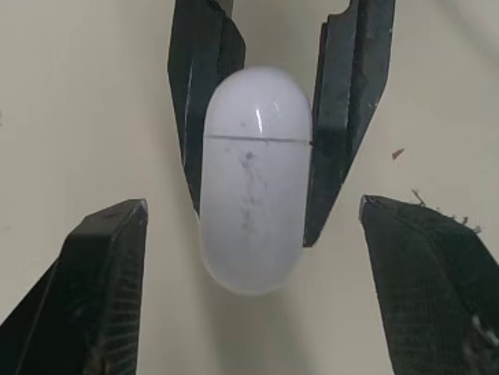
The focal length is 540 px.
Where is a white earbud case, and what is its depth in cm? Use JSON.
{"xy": [252, 177], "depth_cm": 9.4}
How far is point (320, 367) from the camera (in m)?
0.215
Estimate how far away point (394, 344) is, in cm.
8.8
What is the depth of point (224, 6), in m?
0.138
